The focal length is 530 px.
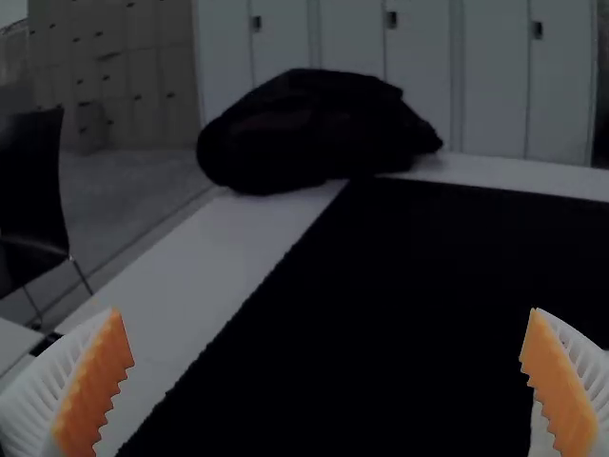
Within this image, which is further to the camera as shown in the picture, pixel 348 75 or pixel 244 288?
pixel 348 75

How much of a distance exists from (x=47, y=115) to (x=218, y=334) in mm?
1152

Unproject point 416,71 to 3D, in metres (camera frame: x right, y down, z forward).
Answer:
(0.554, -1.093, 3.273)

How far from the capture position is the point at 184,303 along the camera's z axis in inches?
22.29

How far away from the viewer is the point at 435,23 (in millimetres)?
3079

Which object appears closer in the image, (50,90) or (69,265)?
(69,265)

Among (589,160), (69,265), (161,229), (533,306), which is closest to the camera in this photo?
(533,306)

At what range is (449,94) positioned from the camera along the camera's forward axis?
3.277 metres

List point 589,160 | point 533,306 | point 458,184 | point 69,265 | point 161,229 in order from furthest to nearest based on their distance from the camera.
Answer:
1. point 589,160
2. point 161,229
3. point 69,265
4. point 458,184
5. point 533,306

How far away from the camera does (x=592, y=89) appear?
2932 mm

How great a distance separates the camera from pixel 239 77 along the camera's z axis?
3.651 m

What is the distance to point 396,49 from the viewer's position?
3242 mm

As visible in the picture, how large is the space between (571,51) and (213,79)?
259.1cm

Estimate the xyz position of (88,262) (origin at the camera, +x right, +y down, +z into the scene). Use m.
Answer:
(-1.199, 0.120, 2.321)

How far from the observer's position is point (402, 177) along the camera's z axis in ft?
3.100

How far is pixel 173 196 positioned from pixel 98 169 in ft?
3.829

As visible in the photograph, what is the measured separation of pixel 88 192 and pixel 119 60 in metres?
1.328

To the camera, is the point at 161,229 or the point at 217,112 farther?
the point at 217,112

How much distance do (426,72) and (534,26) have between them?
82.3 cm

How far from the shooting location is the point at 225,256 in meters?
0.674

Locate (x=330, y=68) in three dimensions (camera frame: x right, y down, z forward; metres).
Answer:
(-0.010, -1.161, 3.435)

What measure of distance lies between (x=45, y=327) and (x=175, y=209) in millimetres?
1264

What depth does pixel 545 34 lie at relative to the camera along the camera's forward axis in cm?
287.3
